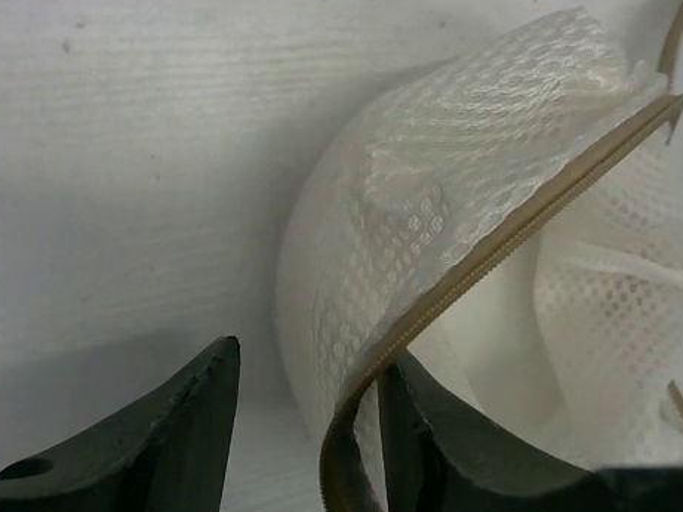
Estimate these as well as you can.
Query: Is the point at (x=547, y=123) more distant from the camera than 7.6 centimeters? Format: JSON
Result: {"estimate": true}
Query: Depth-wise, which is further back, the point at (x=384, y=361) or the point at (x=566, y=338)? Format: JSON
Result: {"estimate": "point at (x=566, y=338)"}
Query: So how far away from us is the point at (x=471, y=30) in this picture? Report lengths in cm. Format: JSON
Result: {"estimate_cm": 20.1}
